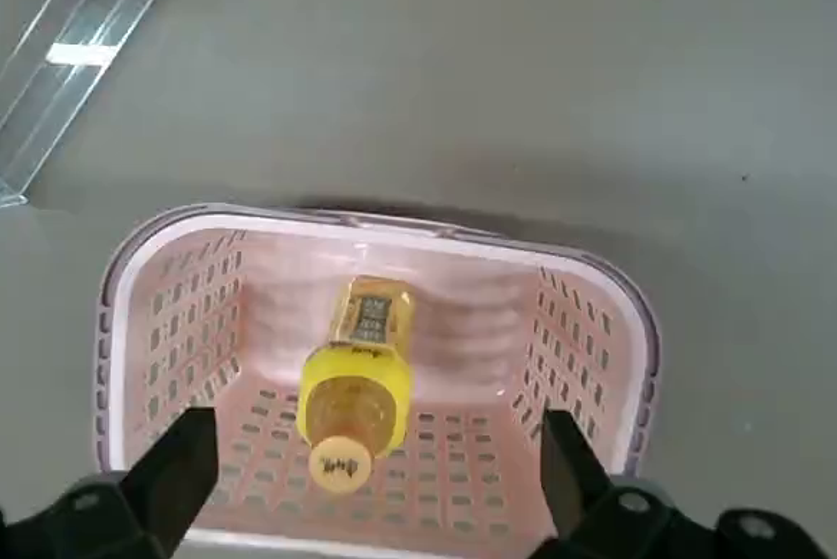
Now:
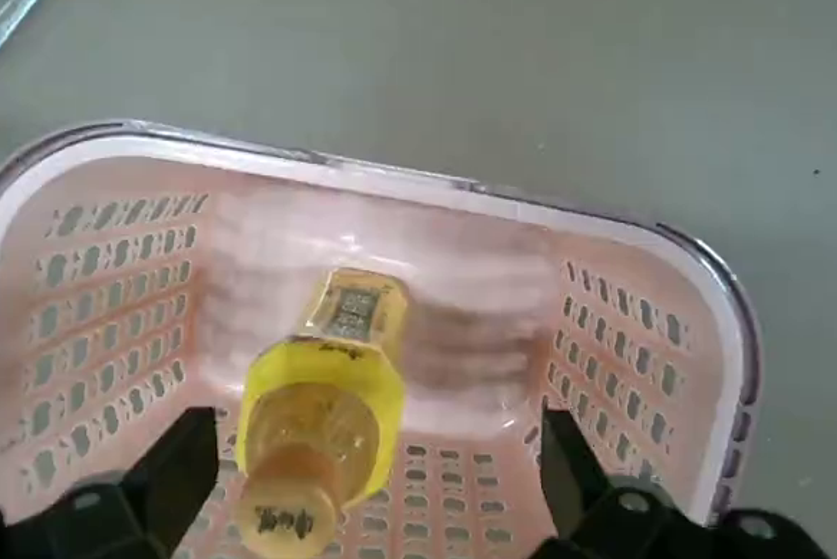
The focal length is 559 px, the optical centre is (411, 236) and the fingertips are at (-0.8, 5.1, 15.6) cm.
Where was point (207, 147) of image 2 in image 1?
[263, 218]
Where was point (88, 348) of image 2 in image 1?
[177, 355]
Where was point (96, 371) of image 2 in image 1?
[183, 371]
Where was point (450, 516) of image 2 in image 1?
[453, 465]
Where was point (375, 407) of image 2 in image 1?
[392, 390]
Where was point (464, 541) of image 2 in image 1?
[464, 482]
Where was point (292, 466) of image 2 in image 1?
[340, 432]
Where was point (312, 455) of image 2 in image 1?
[352, 424]
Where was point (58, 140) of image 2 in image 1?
[163, 219]
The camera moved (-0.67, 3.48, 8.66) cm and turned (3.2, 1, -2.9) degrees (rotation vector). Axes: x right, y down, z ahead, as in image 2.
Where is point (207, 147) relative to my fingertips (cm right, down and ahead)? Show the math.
Same point in image 1: (263, 218)
Lens distortion: small
Without the rotation = (263, 218) rotated by (-3.2, -1, 2.9) degrees = (253, 241)
Shift in y = 241 − 147 = 94 px
Pixels from centre = 241 − 236 = 5 px
Depth = (focal length × move down − pixels from centre × move ahead) ÷ shift = (559 × 3.48 − 5 × 8.66) ÷ 94 = (1945.32 − 43.3) ÷ 94 = 1902.02 ÷ 94 = 20.2 cm
Right of the camera = (x − centre x) × depth ÷ focal length = (207 − 411) × 20.2 ÷ 559 = -7.4 cm
Down from the camera = (y − centre y) × depth ÷ focal length = (147 − 236) × 20.2 ÷ 559 = -3.2 cm
From the fingertips = (right, down, depth) − fingertips = (-7.4, -3.2, 20.2) − (-0.8, 5.1, 15.6) = (-6.6, -8.3, 4.6) cm
Between the fingers? no
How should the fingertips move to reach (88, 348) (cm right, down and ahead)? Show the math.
Same point in image 1: (177, 355)
Lens distortion: small
Without the rotation = (177, 355) rotated by (-3.2, -1, 2.9) degrees = (156, 377)
Shift in x = 156 − 88 = 68 px
Pixels from centre = 156 − 411 = -255 px
Depth = (focal length × move right − pixels from centre × move ahead) ÷ shift = (559 × (-0.67) − (-255) × 8.66) ÷ 68 = (-374.53 − (-2208.3)) ÷ 68 = 1833.77 ÷ 68 = 27.0 cm
Right of the camera ≈ -15.7 cm
Down from the camera ≈ 5.5 cm
From the fingertips = (right, down, depth) − fingertips = (-15.7, 5.5, 27.0) − (-0.8, 5.1, 15.6) = (-14.9, 0.4, 11.4) cm
Between the fingers? no
